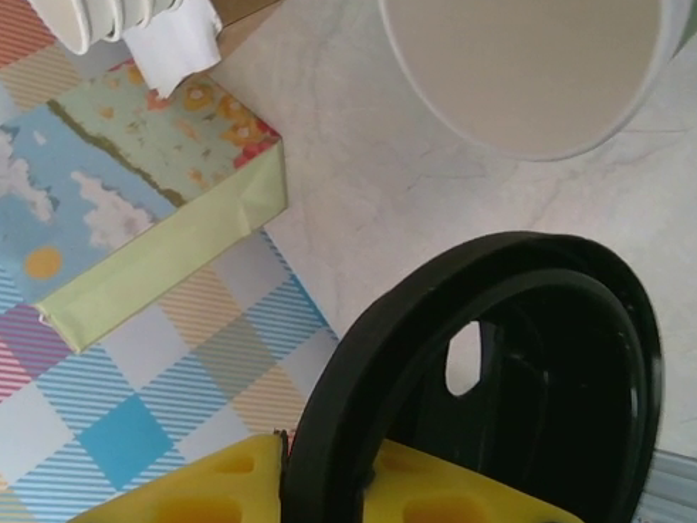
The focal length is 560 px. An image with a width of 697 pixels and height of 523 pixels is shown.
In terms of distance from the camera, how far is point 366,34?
1.178 ft

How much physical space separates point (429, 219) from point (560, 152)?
271 mm

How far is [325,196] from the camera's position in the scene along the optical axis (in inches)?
21.21

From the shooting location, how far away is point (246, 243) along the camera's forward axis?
30.80 inches

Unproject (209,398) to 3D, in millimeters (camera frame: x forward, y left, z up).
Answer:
(738, 187, -183)

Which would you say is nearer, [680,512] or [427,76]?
[427,76]

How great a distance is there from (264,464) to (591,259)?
0.067 metres

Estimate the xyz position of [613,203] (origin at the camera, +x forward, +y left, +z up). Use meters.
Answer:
(0.295, -0.136, 0.030)

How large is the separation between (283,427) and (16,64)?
0.596 m

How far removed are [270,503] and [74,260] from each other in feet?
1.484

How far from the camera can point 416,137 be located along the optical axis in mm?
382

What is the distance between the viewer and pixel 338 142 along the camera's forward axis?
463mm

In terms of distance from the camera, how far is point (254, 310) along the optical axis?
0.778 metres

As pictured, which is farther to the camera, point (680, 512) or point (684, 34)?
point (680, 512)

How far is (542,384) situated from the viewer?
14.0 cm

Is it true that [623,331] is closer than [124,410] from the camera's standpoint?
Yes

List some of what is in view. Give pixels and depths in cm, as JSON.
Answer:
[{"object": "lid", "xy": [542, 380], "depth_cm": 13.9}, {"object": "cup", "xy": [521, 26], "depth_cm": 19.0}]

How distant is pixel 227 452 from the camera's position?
0.264 feet
